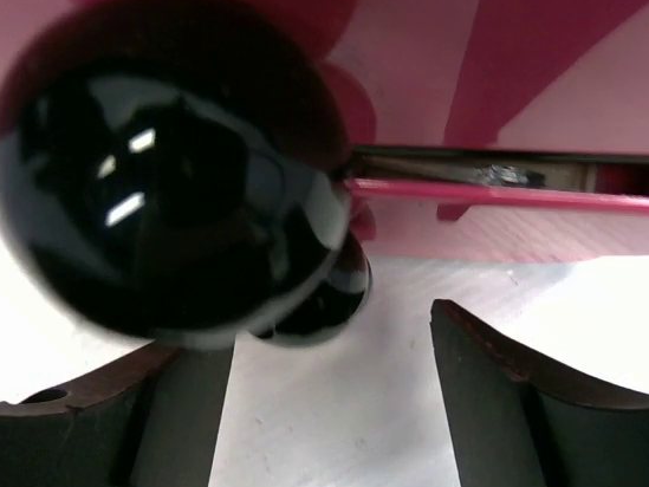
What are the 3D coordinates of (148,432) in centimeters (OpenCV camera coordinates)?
(-3.1, 3.3, 8.3)

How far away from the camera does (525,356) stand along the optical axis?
0.096m

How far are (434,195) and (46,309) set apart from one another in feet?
0.617

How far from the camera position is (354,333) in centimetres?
18.7

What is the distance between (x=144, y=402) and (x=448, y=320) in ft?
0.263

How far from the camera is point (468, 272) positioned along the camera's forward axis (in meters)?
0.184

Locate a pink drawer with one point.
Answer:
(544,39)

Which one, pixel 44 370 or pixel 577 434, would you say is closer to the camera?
pixel 577 434

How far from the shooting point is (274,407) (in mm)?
186

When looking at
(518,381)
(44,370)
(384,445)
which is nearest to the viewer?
(518,381)

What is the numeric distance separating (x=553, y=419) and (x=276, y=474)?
0.469 feet

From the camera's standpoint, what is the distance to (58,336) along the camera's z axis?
0.201 meters

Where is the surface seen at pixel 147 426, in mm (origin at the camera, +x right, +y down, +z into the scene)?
(-31, 32, 83)

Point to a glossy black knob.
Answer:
(172, 169)

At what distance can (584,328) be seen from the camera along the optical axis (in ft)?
0.583

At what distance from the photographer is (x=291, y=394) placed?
186 millimetres

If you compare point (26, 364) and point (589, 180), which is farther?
point (26, 364)

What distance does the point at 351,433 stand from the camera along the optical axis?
0.181 metres

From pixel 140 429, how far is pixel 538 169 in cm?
8.8
